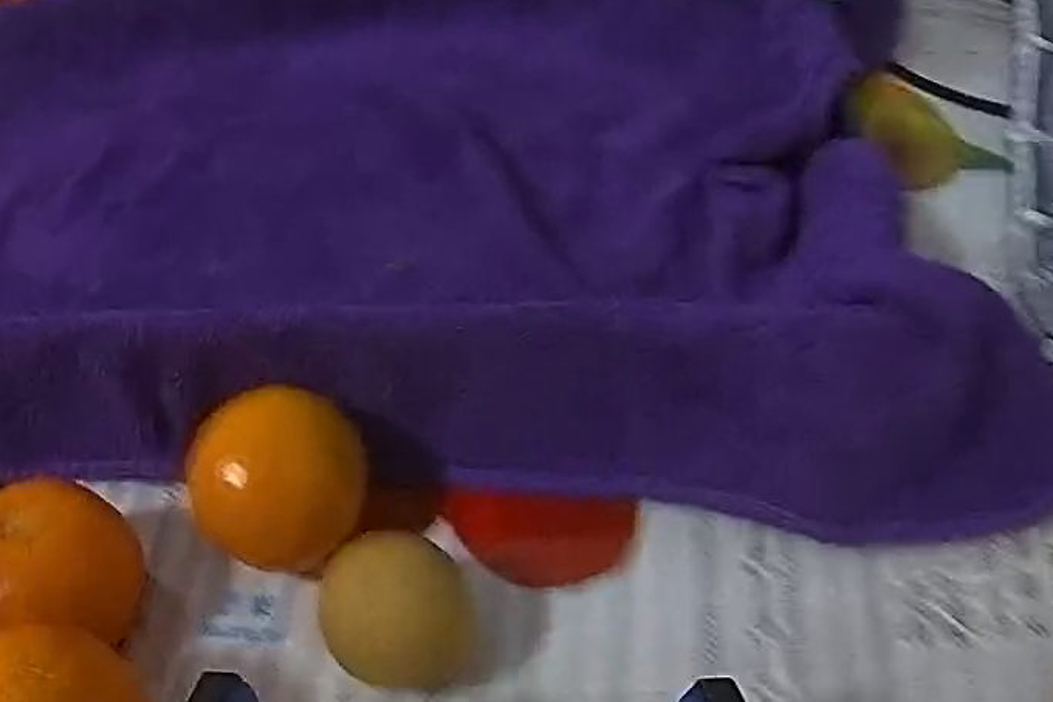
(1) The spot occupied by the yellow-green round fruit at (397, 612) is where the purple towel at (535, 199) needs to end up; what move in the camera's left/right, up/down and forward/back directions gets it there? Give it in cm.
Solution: 2.9 centimetres left, 9.2 centimetres down, 8.3 centimetres back
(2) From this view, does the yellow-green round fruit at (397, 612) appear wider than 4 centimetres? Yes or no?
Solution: No
